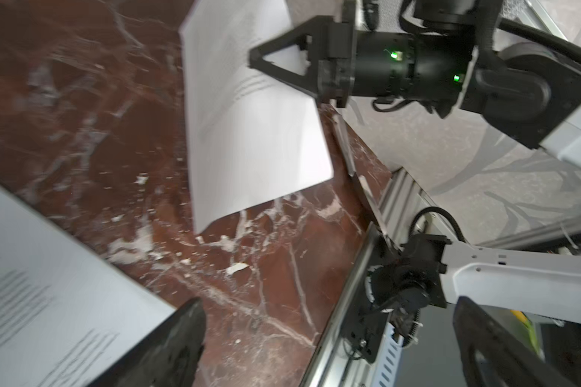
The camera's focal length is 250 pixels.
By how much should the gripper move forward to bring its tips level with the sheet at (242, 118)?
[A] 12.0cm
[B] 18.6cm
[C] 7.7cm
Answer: [B] 18.6cm
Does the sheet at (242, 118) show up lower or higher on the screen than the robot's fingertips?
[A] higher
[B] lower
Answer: [A] higher
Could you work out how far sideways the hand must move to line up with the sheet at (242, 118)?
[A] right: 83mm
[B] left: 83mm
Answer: [B] left: 83mm
